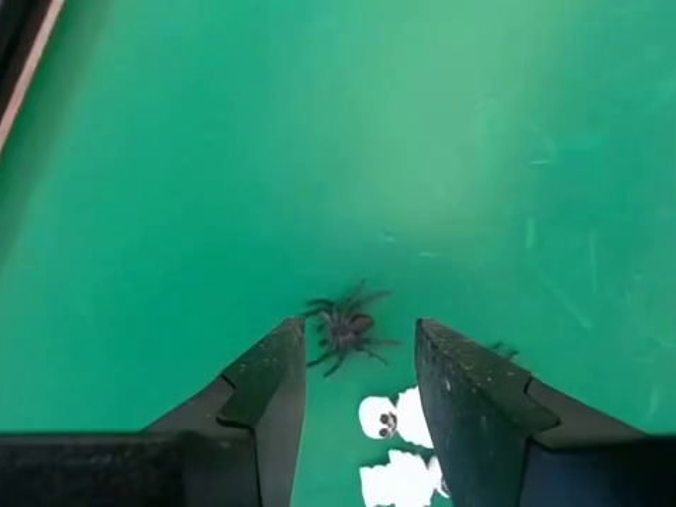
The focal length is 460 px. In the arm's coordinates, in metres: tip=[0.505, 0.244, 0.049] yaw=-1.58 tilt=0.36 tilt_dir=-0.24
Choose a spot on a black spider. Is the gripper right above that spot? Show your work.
Black spider: at (345, 331)
Where the gripper would land: (340, 315)
Error right in the picture ≈ 0.002 m
Error up in the picture ≈ -0.005 m
Picture right, in the arm's axes = (cos(yaw), sin(yaw)) = (cos(-1.58), sin(-1.58)) = (-0.009, -1.000)
Picture up, in the arm's axes = (-sin(yaw), cos(yaw)) = (1.000, -0.009)
Move = error right · picture right + error up · picture up = 0.002 · (-0.009, -1.000) + (-0.005) · (1.000, -0.009) = (-0.005, -0.002) m
New position = tip + move = (0.505, 0.244) + (-0.005, -0.002) = (0.500, 0.242) m
Length of the move = √((-0.005)² + (-0.002)²) = 0.005 m
Lined up (within 0.02 m)? 0.005 < 0.02, so yes
